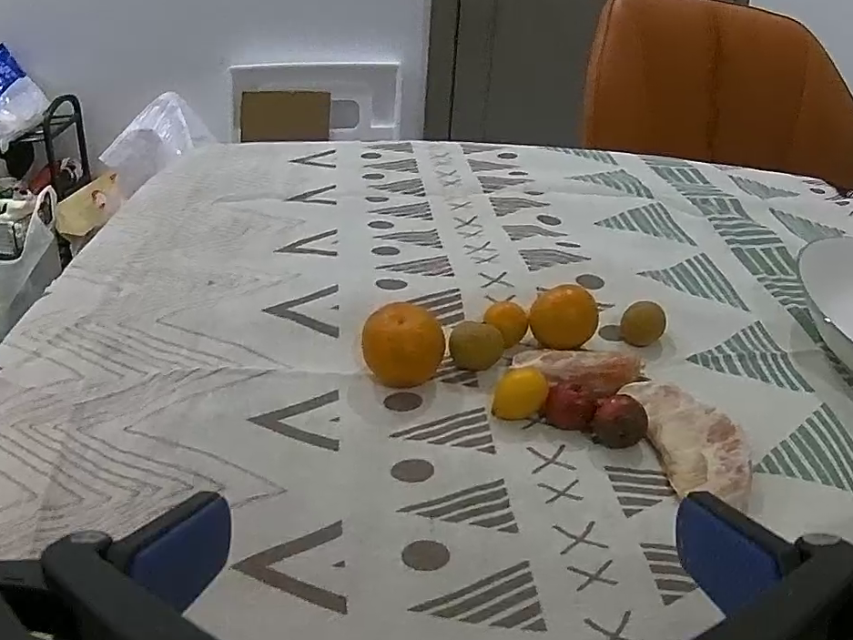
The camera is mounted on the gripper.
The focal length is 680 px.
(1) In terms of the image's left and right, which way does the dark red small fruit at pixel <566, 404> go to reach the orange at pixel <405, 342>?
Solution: left
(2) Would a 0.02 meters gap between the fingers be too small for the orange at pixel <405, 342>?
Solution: Yes.
